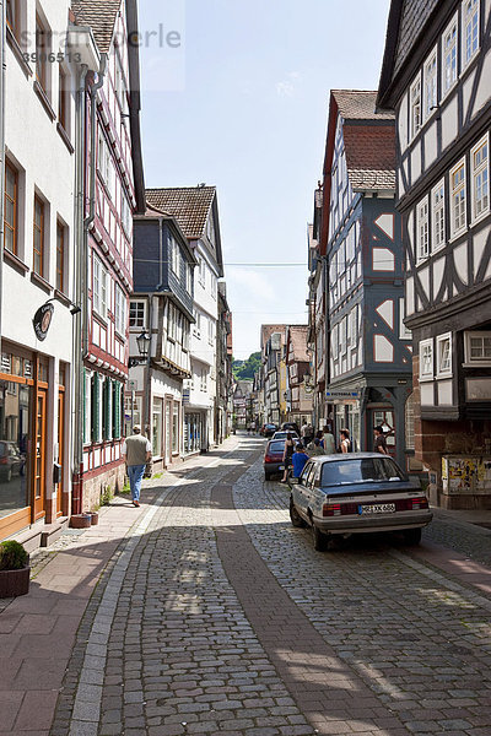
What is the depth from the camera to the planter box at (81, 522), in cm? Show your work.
Opposite edges: (69, 523), (91, 520)
Real span parallel to the image plane ≈ 39.2 cm
Span in pixels = √((91 - 69)² + (523 - 520)²) = 22 px
Focal length ≈ 720 px
Distance = focal length × real span / span in pixels = 720 × 39.2 / 22 = 1282.9 cm
